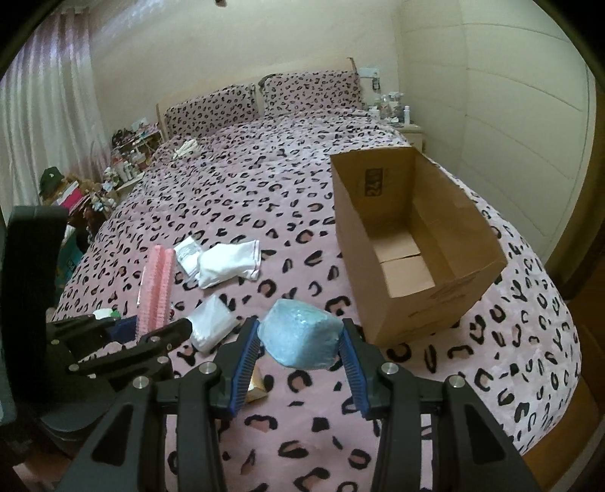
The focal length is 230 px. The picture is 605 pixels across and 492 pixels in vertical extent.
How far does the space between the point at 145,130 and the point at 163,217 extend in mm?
1553

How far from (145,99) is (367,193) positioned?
213.5 centimetres

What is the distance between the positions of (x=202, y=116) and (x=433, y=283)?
71.57 inches

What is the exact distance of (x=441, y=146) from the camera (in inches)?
48.72

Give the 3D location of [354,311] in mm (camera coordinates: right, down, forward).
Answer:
(88, 78, 339)

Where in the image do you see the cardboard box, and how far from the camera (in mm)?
[446,303], 201 mm

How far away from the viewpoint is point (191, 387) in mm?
63

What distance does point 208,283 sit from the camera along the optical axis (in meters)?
0.381

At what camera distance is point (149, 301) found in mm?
147

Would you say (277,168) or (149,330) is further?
(277,168)

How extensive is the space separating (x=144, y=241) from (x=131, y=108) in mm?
1825

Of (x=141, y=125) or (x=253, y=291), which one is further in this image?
(x=141, y=125)

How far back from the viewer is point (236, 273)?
1.299 ft

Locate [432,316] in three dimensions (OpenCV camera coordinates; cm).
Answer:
(15.2, 6.3, 22.3)

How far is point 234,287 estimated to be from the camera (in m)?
0.394

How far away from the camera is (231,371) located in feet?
0.248

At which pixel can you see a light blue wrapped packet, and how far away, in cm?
(299, 333), 9.2 cm

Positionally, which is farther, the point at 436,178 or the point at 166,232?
the point at 166,232

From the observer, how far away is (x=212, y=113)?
140.5cm
